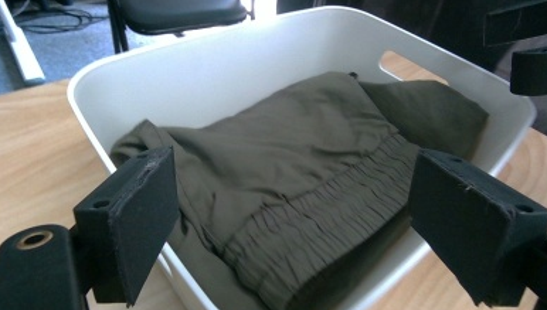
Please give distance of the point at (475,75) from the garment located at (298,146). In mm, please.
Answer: 154 mm
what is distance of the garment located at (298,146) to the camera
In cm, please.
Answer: 25.5 cm
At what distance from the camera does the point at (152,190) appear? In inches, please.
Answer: 3.1 in
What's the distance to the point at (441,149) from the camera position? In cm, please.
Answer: 25.4 cm
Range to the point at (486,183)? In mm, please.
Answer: 76 mm
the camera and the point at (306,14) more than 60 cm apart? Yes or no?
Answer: no
